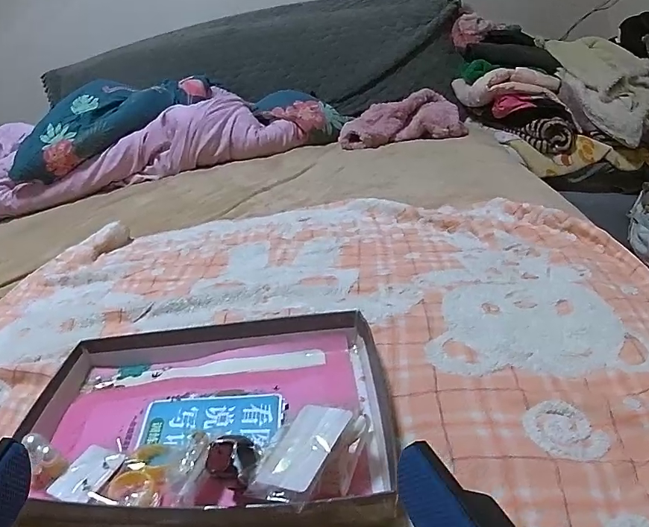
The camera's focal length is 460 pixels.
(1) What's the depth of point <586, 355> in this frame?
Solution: Looking through the camera, point <586, 355> is about 0.4 m away.
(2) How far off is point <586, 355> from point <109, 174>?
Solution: As the crow flies, point <109, 174> to point <586, 355> is 1.5 m.
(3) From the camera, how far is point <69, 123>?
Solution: The camera sees point <69, 123> at a depth of 1.4 m.
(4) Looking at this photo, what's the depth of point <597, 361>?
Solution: The distance between the camera and point <597, 361> comes out to 0.4 m.
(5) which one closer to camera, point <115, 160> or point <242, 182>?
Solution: Between point <115, 160> and point <242, 182>, the one closer to the camera is point <242, 182>.
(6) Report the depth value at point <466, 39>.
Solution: Point <466, 39> appears at a camera distance of 1.8 m.
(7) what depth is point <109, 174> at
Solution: The estimated depth of point <109, 174> from the camera is 1.5 m.
